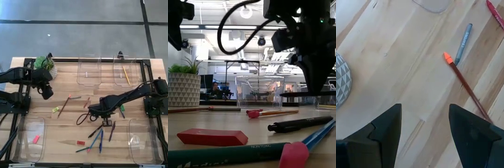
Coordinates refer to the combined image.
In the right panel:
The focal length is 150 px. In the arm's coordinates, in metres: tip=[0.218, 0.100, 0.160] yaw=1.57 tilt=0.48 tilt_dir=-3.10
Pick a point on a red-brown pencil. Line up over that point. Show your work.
Red-brown pencil: at (466, 84)
Where the gripper would land: (422, 107)
Gap right in the image ~ 0.085 m
Gap up in the image ~ 0.043 m
Image right, in the arm's axes = (cos(yaw), sin(yaw)) = (cos(1.57), sin(1.57)) = (0.001, 1.000)
Image up, in the arm's axes = (-sin(yaw), cos(yaw)) = (-1.000, 0.001)
Move = gap right * image right + gap up * image up = 0.085 * (0.001, 1.000) + 0.043 * (-1.000, 0.001) = (-0.043, 0.085) m
Target = tip + move = (0.218, 0.100) + (-0.043, 0.085) = (0.175, 0.185) m
Distance to move = sqrt((-0.043)**2 + 0.085**2) = 0.095 m
Lined up before the move (within 0.02 m)? 0.095 >= 0.02, so no
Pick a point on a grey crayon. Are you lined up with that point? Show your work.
Grey crayon: at (463, 42)
Where the gripper would land: (422, 107)
Gap right in the image ~ 0.083 m
Gap up in the image ~ 0.125 m
Image right, in the arm's axes = (cos(yaw), sin(yaw)) = (cos(1.57), sin(1.57)) = (0.001, 1.000)
Image up, in the arm's axes = (-sin(yaw), cos(yaw)) = (-1.000, 0.001)
Move = gap right * image right + gap up * image up = 0.083 * (0.001, 1.000) + 0.125 * (-1.000, 0.001) = (-0.125, 0.083) m
Target = tip + move = (0.218, 0.100) + (-0.125, 0.083) = (0.093, 0.183) m
Distance to move = sqrt((-0.125)**2 + 0.083**2) = 0.150 m
Lined up (within 0.02 m)? 0.150 >= 0.02, so no
